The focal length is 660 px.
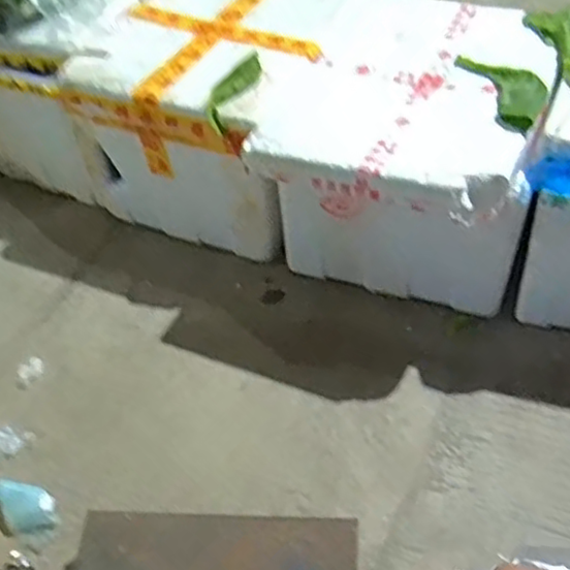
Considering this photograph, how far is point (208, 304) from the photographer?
1370mm

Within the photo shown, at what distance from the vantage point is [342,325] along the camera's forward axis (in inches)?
51.22

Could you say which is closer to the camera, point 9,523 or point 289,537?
point 289,537

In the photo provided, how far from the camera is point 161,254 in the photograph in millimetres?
1528

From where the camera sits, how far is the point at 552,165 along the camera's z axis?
107.2cm

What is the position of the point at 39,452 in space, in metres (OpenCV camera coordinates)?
(-0.420, 0.288, 1.107)

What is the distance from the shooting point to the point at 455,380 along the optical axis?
1.25m

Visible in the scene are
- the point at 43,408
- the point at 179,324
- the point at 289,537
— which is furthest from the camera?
the point at 179,324

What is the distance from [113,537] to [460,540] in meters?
0.52

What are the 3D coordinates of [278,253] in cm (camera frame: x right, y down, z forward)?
(-1.4, -6.3, 144.2)

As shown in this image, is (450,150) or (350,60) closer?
(450,150)

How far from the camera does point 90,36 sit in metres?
1.47

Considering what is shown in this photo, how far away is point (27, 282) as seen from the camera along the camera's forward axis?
1.48 meters

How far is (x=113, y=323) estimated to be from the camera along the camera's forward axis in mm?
1377

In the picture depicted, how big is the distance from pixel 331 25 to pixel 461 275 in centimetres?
64.8

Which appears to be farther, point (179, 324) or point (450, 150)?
point (179, 324)

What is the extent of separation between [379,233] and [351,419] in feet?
1.10

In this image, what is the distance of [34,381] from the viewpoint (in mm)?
1262

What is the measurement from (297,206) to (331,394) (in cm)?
35.5

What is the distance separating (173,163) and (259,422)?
1.829 feet

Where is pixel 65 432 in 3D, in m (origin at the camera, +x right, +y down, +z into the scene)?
(-0.388, 0.261, 1.148)

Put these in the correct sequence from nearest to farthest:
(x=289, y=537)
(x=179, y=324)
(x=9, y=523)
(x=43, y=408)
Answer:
1. (x=289, y=537)
2. (x=9, y=523)
3. (x=43, y=408)
4. (x=179, y=324)

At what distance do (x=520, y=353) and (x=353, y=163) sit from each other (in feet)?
1.62
